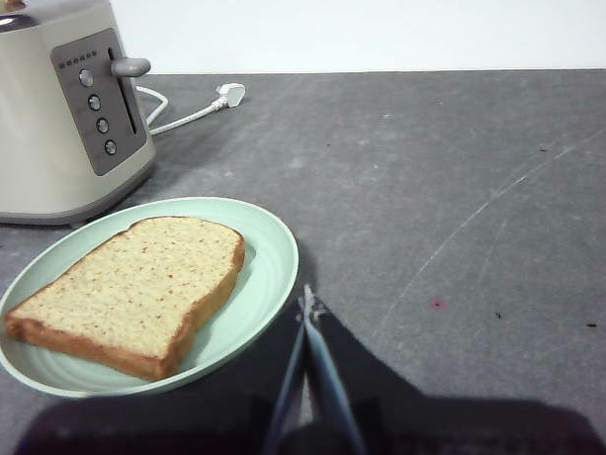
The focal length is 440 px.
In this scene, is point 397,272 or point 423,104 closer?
point 397,272

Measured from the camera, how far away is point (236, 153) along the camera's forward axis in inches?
20.61

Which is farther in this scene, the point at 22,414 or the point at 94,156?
the point at 94,156

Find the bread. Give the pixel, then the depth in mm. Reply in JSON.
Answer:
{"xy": [132, 289], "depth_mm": 297}

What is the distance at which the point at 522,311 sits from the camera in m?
0.283

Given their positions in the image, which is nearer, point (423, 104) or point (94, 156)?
point (94, 156)

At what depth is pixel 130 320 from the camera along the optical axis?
273 mm

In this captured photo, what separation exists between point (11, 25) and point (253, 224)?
0.223 metres

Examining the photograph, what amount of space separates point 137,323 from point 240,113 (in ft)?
1.402

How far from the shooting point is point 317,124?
578 millimetres

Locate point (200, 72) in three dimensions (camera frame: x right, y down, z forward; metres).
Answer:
(-0.187, -0.282, 0.814)

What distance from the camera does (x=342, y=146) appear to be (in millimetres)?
513

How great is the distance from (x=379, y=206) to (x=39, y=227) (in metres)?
0.314

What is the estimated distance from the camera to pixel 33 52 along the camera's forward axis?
1.070 feet

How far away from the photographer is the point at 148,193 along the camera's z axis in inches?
18.04

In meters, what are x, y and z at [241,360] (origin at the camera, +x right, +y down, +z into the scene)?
(-0.012, 0.027, 0.092)

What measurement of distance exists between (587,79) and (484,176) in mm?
331

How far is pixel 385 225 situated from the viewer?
375 mm
